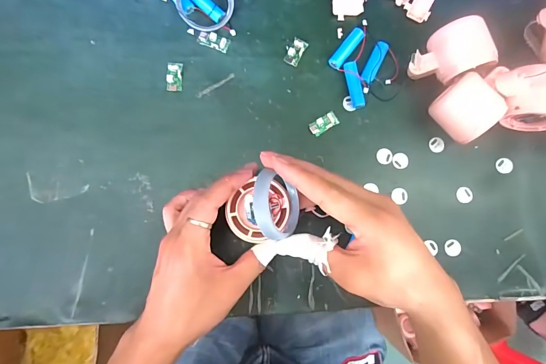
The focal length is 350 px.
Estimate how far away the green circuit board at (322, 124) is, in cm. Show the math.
Edge pixels: (310, 132), (336, 116)
Real size ≈ 3.2 cm
Size in the image = sqrt((336 - 310)^2 + (132 - 116)^2) = 31 px
Depth = focal length * real size / size in the image = 350 * 3.2 / 31 = 36.1 cm
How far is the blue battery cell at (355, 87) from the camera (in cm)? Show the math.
Edge pixels: (349, 61), (359, 108)
Real size ≈ 5.1 cm
Size in the image = sqrt((359 - 349)^2 + (108 - 61)^2) = 48 px
Depth = focal length * real size / size in the image = 350 * 5.1 / 48 = 37.2 cm
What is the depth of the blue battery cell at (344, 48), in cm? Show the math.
Edge pixels: (362, 28), (331, 67)
Real size ≈ 5.3 cm
Size in the image = sqrt((362 - 331)^2 + (67 - 28)^2) = 50 px
Depth = focal length * real size / size in the image = 350 * 5.3 / 50 = 37.1 cm
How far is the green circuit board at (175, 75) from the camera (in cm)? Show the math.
Edge pixels: (175, 62), (173, 91)
Real size ≈ 3.0 cm
Size in the image = sqrt((175 - 173)^2 + (91 - 62)^2) = 29 px
Depth = focal length * real size / size in the image = 350 * 3.0 / 29 = 36.2 cm
